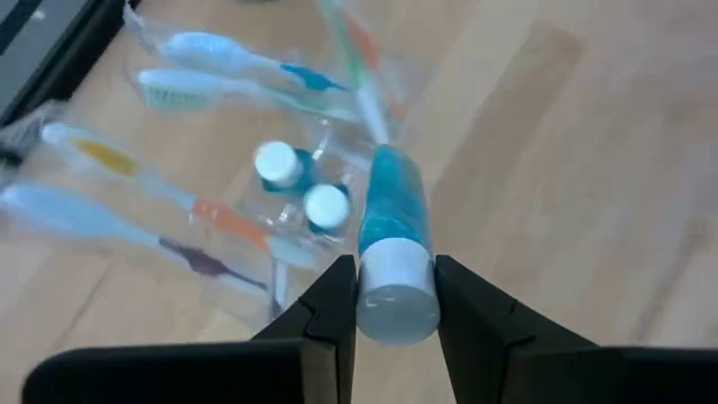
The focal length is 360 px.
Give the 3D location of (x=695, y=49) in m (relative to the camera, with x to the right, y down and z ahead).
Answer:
(0.272, -0.127, 0.294)

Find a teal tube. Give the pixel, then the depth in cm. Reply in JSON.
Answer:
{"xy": [390, 241], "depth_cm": 10.0}

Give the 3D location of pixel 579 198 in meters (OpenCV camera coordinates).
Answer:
(0.171, -0.006, 0.284)

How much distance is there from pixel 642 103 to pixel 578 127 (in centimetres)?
5.6

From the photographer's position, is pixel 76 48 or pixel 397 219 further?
pixel 76 48

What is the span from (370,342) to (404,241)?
0.198 m

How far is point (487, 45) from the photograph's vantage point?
0.986 feet

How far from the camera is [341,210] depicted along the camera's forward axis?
0.191 m

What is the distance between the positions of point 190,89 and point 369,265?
11.3 centimetres

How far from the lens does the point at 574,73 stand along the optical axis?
0.969 ft

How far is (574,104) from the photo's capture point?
292 millimetres

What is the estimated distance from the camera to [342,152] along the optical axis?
0.962 ft

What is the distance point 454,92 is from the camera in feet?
0.973

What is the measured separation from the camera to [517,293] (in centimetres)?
27.6

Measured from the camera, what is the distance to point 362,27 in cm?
30.6

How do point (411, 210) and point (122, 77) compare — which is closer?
point (411, 210)

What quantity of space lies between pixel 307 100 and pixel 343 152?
0.093m

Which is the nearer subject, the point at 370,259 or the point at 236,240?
the point at 370,259
